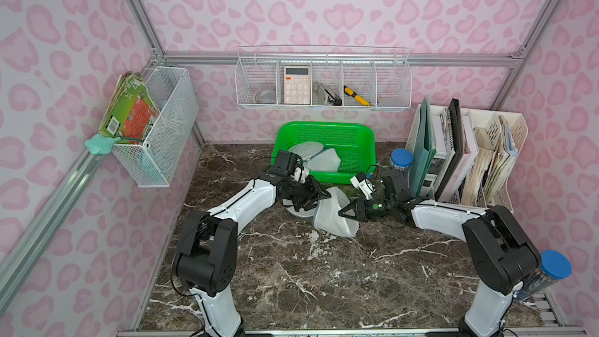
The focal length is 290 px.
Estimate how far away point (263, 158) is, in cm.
118.4
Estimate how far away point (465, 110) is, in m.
0.947
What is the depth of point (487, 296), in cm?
56.4
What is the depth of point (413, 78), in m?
1.055
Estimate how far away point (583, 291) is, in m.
0.779
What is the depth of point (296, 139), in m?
1.206
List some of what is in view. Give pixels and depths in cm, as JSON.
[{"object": "beige papers in organizer", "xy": [490, 165], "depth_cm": 88.7}, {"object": "white calculator", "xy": [297, 87], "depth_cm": 96.9}, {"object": "green red booklet", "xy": [132, 108], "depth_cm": 74.5}, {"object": "mint green star hook", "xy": [99, 144], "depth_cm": 64.1}, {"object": "white book", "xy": [461, 173], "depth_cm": 90.2}, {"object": "round metal tin", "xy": [267, 97], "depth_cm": 97.4}]
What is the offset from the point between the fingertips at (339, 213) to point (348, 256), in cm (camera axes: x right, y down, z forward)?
2.9, 14.0, 2.2
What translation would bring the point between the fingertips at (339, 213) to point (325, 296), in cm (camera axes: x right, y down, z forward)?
-4.3, 23.3, -5.1
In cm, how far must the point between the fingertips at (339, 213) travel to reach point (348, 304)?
25.9
